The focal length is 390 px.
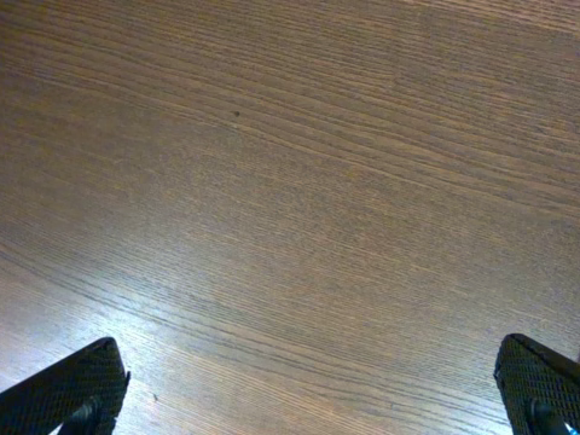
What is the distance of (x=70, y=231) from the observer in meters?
0.331

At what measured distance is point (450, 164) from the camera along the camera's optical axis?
0.242 m

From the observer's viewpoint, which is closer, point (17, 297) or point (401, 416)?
point (401, 416)

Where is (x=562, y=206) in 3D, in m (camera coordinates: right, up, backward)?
(0.166, 0.007, -0.227)

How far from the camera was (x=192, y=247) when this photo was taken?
302 millimetres

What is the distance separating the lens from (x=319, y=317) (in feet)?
0.926

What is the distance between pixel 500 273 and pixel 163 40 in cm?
28.0

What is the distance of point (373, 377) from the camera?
0.910 ft

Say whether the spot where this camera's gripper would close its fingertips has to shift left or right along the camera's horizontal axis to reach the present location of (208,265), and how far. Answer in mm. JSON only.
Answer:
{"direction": "left", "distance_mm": 66}

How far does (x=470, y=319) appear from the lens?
0.828 ft

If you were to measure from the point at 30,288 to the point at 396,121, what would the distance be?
334 millimetres

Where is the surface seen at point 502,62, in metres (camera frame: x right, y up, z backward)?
(0.127, 0.093, -0.226)

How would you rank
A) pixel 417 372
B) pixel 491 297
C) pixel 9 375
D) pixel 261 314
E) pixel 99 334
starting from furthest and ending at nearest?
pixel 9 375, pixel 99 334, pixel 261 314, pixel 417 372, pixel 491 297

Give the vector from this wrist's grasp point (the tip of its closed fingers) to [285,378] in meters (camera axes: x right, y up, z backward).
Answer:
(-0.008, -0.088, -0.202)

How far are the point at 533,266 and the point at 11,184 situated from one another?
40.4 cm

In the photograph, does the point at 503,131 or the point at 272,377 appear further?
the point at 272,377

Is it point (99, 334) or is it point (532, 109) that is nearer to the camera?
point (532, 109)

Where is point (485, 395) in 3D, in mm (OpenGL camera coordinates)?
(133, -121, -257)

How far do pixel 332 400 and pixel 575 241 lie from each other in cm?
19.8

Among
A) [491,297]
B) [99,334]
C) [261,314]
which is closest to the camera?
[491,297]

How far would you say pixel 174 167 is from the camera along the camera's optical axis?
0.296 metres

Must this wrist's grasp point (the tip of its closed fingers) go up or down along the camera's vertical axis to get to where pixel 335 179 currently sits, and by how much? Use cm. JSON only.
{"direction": "up", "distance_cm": 6.0}

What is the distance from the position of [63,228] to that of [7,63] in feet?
0.450

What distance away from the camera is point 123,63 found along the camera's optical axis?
29.5 cm

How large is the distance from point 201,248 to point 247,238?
0.125 feet

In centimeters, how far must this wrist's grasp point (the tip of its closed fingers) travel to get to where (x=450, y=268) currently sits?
18.6

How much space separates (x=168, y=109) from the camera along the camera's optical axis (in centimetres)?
29.1
